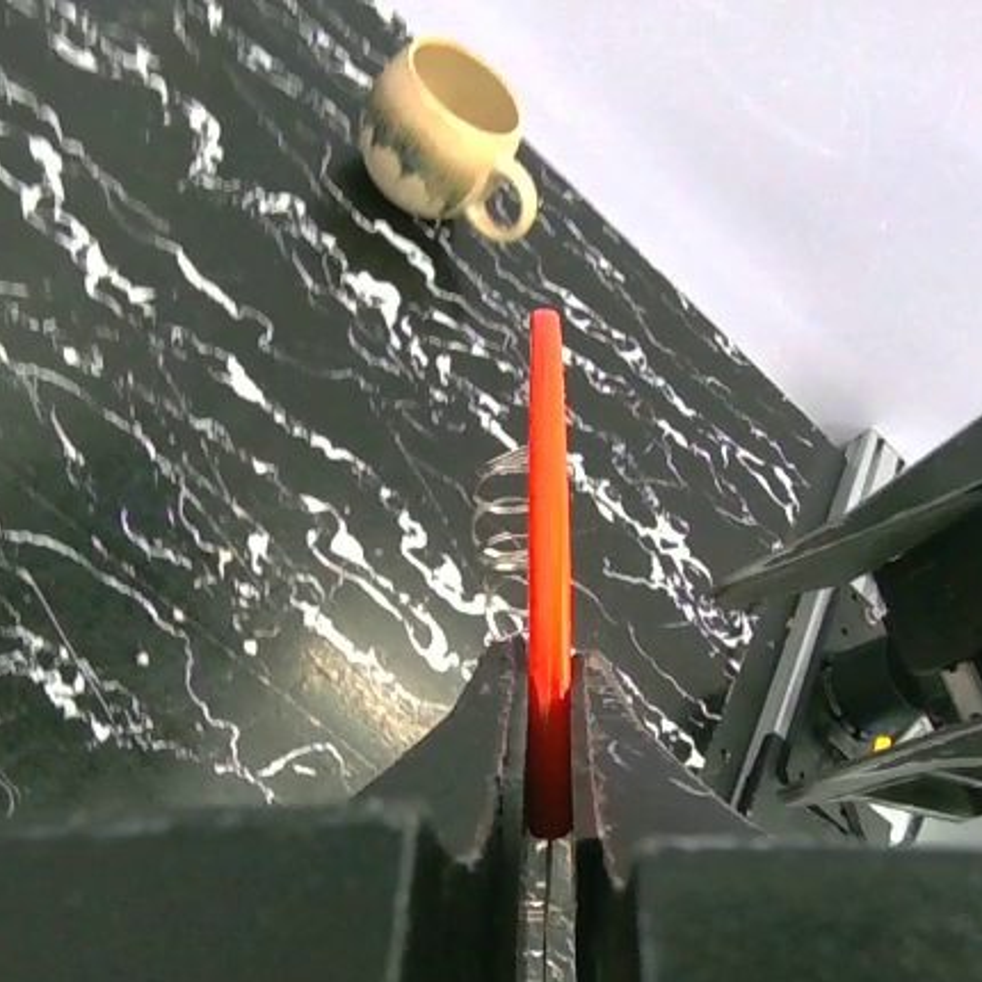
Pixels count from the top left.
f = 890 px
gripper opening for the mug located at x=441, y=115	9.9 cm
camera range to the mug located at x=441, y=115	55.0 cm
